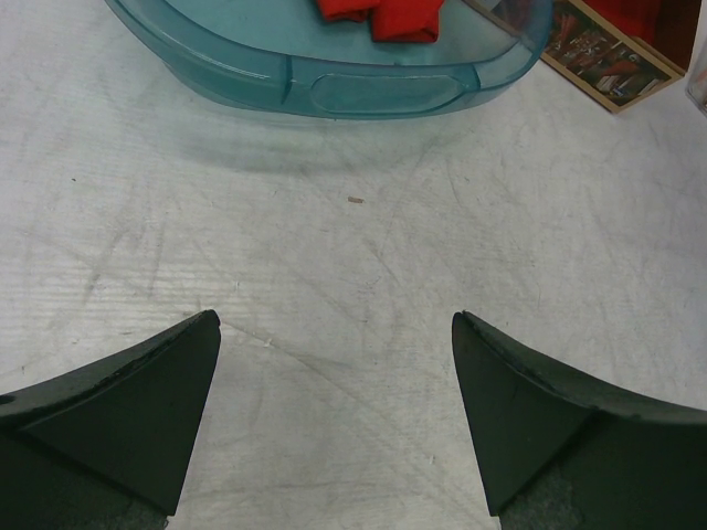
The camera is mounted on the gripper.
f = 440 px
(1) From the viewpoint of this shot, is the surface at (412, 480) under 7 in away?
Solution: nope
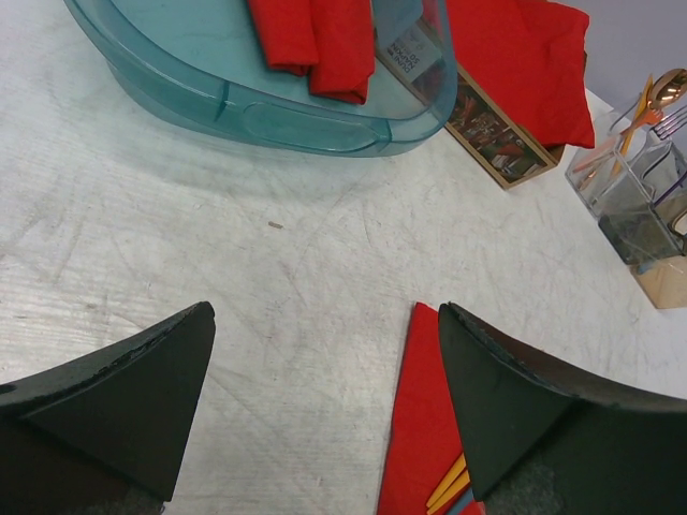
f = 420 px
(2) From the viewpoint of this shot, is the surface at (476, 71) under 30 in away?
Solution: yep
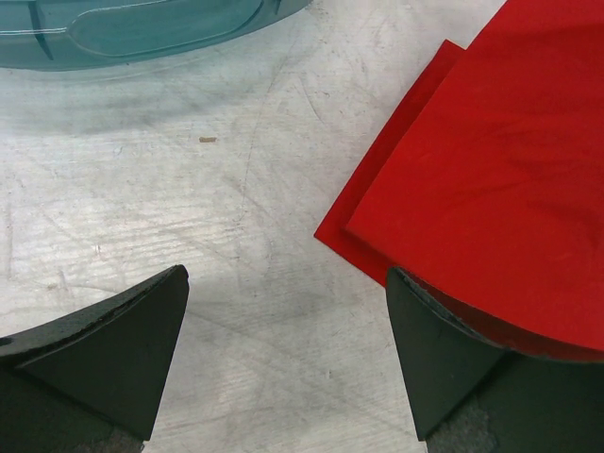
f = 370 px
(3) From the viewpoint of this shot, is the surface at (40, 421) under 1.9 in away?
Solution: nope
